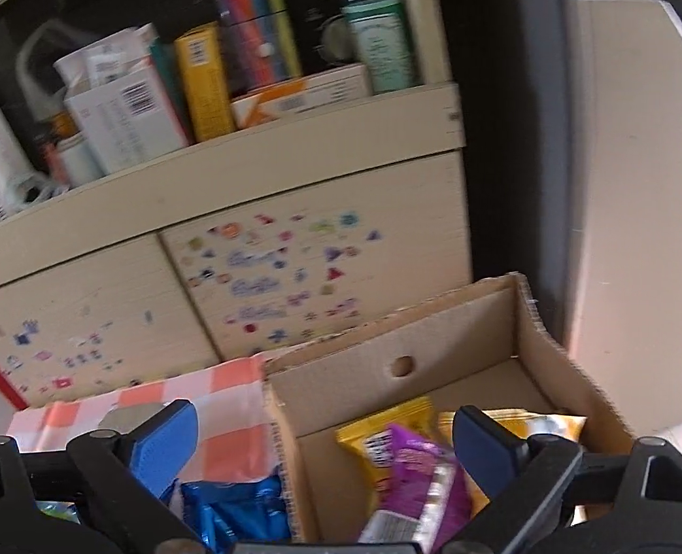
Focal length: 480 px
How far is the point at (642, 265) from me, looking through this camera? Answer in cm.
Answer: 36.2
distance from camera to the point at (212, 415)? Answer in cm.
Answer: 41.5
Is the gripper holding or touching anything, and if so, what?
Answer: It doesn't appear to be holding anything.
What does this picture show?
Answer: A gripper is positioned in front of an open cardboard box of snack bags, with a cluttered, decorated wooden shelf unit behind it.
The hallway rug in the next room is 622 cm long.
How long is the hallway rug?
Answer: 622 cm
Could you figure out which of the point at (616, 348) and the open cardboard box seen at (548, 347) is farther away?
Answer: point at (616, 348)
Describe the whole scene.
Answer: An open cardboard box with yellow and purple snack bags inside sits beside a red and white checkered cloth, with a shiny blue package next to it. Behind it is a pale wooden unit decorated with colorful stickers or drawings, and its shelf holds various boxes and containers. Two dark gripper fingers with blue pads reach in from the bottom of the view.
